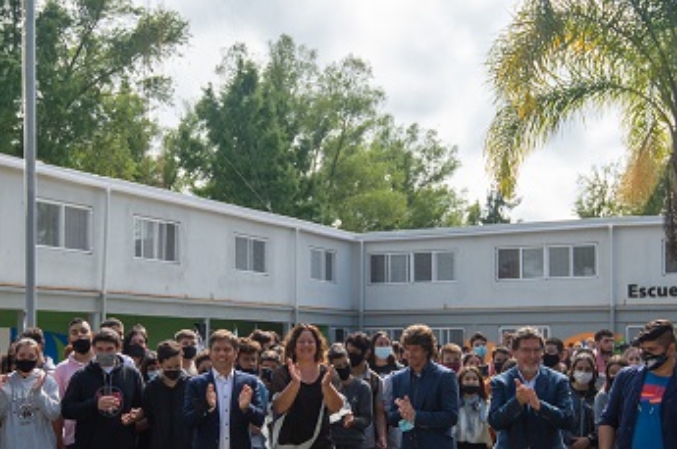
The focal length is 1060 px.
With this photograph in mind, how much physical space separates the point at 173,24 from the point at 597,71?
29.1 m

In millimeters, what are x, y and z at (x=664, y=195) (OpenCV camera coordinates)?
(5290, -470, 17249)

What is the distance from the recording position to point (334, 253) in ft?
109

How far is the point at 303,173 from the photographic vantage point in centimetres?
5185

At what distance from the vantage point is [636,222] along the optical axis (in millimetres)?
29984

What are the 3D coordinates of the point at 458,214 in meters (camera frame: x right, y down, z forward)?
(7.21, -0.56, 63.93)

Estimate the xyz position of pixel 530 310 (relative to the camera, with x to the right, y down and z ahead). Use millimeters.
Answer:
(5666, 2550, 31076)

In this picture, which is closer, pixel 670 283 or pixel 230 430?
pixel 230 430

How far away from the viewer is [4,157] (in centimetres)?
2241

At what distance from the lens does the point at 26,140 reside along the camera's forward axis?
15.4 metres

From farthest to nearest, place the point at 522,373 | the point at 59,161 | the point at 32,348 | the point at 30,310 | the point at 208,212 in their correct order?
the point at 59,161
the point at 208,212
the point at 30,310
the point at 32,348
the point at 522,373

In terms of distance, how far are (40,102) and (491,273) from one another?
17.3 m

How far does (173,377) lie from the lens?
29.5ft

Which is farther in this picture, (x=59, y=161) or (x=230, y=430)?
(x=59, y=161)

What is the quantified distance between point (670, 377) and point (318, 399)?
264 centimetres

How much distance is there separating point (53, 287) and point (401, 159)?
127 feet

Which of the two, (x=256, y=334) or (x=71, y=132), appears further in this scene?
(x=71, y=132)

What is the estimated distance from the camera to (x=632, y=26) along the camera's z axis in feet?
53.1

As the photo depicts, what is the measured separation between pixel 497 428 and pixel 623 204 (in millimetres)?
12619

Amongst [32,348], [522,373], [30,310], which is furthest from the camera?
[30,310]

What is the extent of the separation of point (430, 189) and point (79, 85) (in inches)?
1074

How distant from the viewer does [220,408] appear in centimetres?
795

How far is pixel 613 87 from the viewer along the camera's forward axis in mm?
16834
